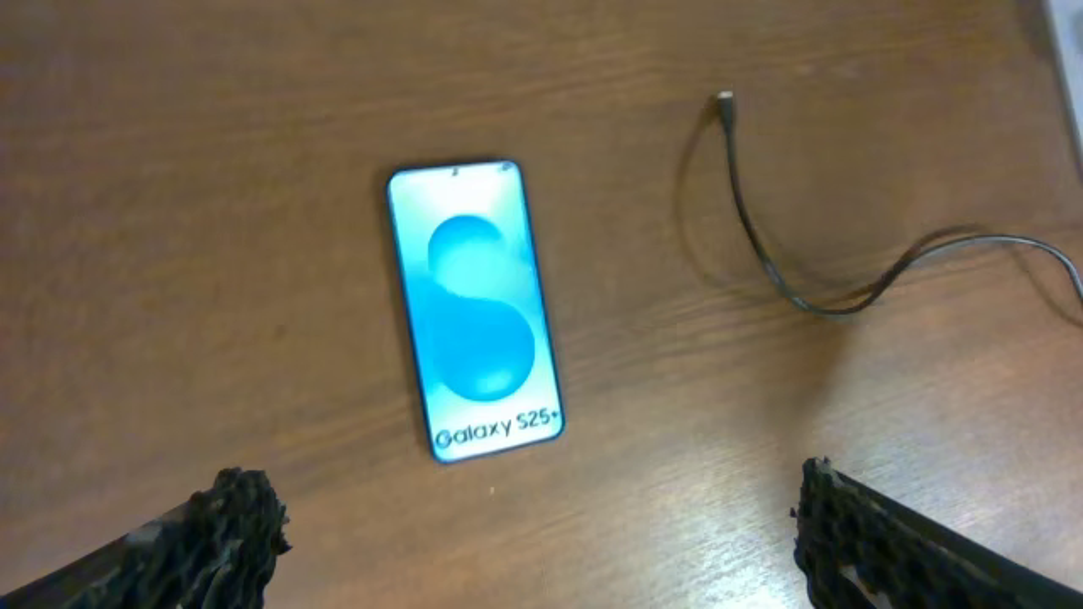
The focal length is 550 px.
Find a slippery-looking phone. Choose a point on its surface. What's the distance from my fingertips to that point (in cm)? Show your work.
Where the fingertips would meet: at (538, 500), depth ≈ 9.5 cm
Slippery-looking phone: at (461, 219), depth ≈ 30.3 cm
Forward = object depth - fingertip depth = 30.3 - 9.5 = 20.8 cm
Right of the fingertips ≈ -4.5 cm
Down from the fingertips ≈ -8.2 cm
Straight-line distance = √(forward² + right² + down²) = √(20.8² + (-4.5)² + (-8.2)²) = 22.8 cm
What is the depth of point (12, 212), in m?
0.25
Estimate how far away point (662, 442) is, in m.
0.34
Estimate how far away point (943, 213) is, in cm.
41.4
